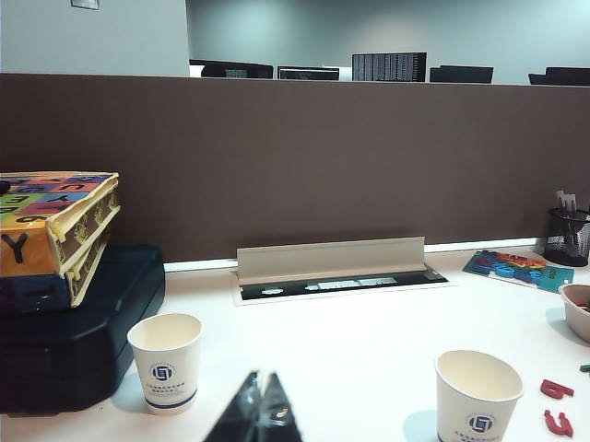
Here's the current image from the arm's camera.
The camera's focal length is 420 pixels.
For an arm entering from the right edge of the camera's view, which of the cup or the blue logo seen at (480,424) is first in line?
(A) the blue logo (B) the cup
(A) the blue logo
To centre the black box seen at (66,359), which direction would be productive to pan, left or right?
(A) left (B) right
(A) left
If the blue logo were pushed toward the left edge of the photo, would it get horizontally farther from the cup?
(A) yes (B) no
(B) no
